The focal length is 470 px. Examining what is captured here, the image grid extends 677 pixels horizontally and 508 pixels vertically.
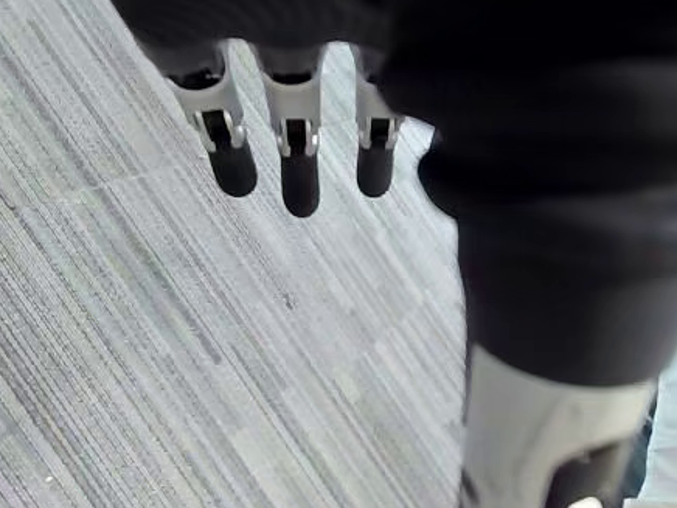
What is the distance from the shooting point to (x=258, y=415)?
27.98 inches

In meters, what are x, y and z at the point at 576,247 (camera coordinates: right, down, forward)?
(0.024, -0.001, 0.047)

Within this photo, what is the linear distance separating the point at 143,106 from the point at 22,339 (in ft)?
1.268

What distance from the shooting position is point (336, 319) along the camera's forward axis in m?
0.880

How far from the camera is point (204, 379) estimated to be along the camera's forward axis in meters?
0.673

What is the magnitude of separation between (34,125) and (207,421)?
462 mm

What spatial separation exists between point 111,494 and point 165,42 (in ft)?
2.072

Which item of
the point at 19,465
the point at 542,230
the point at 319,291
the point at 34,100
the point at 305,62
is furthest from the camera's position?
the point at 319,291

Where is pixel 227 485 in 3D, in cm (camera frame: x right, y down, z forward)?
(-15.5, 32.3, 65.2)

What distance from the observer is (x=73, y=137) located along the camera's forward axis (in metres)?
0.663

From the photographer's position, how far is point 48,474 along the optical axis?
1.776ft

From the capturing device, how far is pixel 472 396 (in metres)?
0.065

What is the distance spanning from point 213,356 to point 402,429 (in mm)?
419

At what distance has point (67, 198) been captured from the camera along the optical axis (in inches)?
25.00

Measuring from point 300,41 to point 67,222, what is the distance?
644mm

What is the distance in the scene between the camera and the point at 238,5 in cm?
7.3

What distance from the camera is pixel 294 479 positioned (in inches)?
28.31

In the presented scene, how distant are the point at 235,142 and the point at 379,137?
0.047 metres

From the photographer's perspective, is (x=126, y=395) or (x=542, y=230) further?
(x=126, y=395)

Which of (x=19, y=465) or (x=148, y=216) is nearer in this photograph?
(x=19, y=465)

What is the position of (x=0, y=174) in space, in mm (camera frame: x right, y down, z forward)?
(-420, -98, 599)

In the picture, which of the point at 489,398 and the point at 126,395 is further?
the point at 126,395

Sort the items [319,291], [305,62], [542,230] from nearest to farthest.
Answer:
[542,230] < [305,62] < [319,291]
